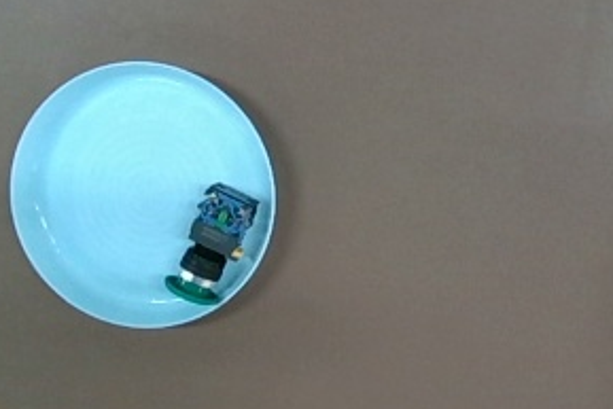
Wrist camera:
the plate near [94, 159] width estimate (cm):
18.5
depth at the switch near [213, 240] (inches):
21.4
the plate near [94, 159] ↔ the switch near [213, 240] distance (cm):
11.0
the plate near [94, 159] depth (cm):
57.6
